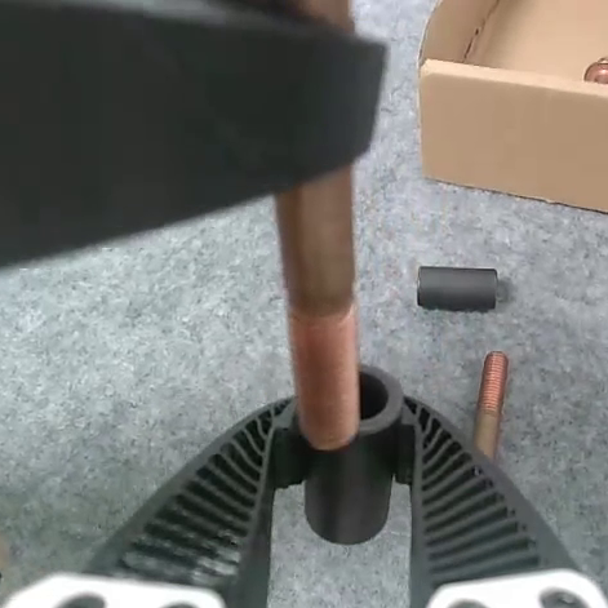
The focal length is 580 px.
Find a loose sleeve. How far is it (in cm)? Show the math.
Position in the image: (455, 285)
Endpoints: (417, 287), (497, 291)
Size in pixels = √((497 − 417)² + (291 − 287)²) = 80 px
Physical size ≈ 3.4 cm
Depth = focal length × physical size ÷ size in pixels = 580 × 3.4 ÷ 80 = 24.6 cm
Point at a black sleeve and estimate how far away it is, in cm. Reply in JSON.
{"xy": [345, 497], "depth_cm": 12.1}
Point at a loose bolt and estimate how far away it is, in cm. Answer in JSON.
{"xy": [489, 403], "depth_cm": 23.0}
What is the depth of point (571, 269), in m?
0.27
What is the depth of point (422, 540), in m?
0.09
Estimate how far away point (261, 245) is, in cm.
29.2
